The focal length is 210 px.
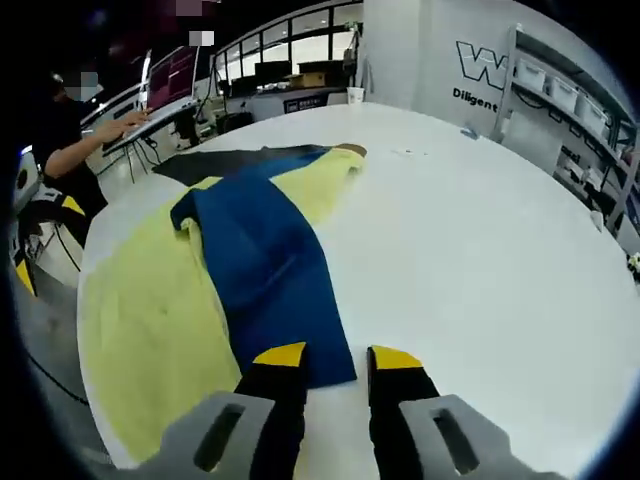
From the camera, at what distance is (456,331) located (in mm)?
128

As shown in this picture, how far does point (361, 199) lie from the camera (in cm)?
23.7

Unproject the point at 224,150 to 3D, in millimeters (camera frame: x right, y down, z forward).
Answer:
(-231, -218, 389)

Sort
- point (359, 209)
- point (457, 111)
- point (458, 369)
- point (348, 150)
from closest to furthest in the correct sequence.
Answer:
point (458, 369) → point (359, 209) → point (348, 150) → point (457, 111)

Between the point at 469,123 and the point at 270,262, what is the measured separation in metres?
2.70

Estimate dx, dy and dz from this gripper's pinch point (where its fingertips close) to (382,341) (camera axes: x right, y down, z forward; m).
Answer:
(0.024, 0.005, 0.001)

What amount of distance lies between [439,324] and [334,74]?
112.30 inches

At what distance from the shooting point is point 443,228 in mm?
205

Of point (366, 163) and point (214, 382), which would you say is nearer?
point (214, 382)

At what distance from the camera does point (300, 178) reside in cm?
24.5

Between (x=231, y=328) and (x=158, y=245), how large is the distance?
149 mm

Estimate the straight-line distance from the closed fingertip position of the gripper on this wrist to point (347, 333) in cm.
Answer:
0.6

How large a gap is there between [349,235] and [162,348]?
0.19 m

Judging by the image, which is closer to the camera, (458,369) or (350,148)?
(458,369)

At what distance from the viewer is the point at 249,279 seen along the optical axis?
0.476ft

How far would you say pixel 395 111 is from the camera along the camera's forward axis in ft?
2.29

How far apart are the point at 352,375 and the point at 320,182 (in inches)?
8.14

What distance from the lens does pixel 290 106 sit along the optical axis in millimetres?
1805

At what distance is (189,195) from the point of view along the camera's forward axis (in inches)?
7.34

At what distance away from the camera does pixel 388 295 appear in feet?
0.50

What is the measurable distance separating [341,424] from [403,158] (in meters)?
0.37

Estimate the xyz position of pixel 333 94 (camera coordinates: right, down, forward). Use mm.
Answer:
(45, -1802, 1986)

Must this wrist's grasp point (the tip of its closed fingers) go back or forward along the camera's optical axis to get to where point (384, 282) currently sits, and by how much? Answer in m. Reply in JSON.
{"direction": "forward", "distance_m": 0.033}

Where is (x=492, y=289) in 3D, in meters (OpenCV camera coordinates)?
(0.148, 0.036, 0.149)

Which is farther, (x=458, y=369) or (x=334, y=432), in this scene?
(x=458, y=369)

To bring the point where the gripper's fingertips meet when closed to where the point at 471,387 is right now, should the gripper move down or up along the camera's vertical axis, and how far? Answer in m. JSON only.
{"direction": "down", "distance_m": 0.038}

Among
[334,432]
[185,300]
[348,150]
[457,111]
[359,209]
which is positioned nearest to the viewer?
[334,432]
